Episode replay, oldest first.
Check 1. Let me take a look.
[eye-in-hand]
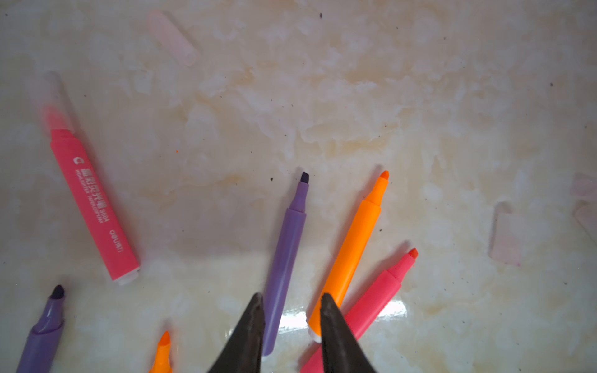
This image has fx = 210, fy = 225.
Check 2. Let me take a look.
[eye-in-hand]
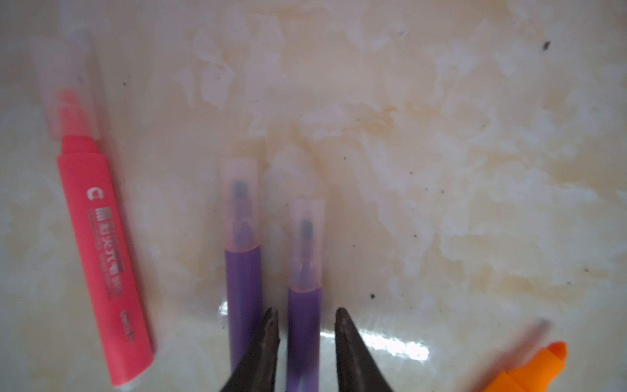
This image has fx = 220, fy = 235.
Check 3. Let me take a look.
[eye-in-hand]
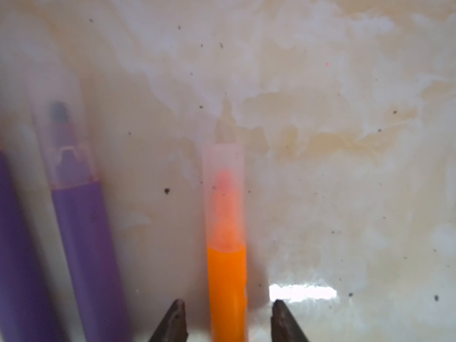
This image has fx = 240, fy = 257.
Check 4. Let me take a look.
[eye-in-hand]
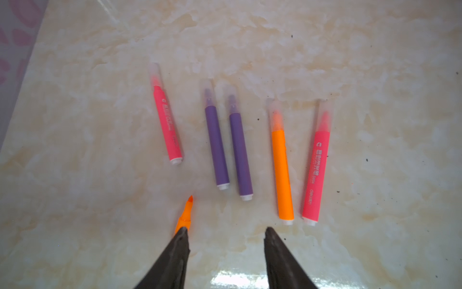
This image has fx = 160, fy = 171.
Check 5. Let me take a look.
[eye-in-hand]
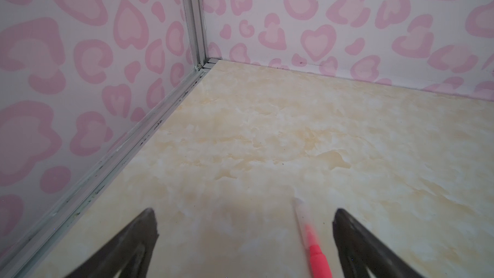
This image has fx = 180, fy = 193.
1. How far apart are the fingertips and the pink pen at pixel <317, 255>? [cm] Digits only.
11.7
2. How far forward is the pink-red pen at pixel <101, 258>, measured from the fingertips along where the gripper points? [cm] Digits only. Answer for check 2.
1.1
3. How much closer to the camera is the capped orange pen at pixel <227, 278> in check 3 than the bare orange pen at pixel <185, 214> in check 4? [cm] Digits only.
9.9
